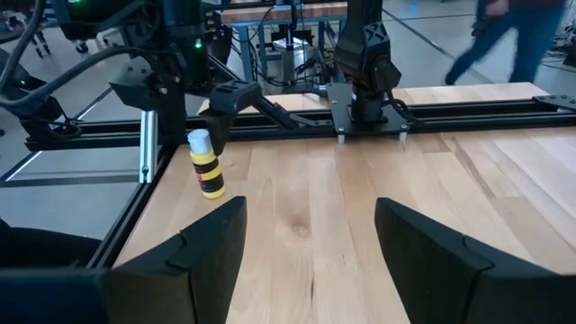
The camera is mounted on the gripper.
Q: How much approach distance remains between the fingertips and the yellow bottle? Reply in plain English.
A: The yellow bottle: 260 millimetres.
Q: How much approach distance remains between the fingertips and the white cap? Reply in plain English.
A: The white cap: 262 millimetres.
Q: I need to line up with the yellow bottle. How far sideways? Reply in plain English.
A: From here, 118 millimetres left.
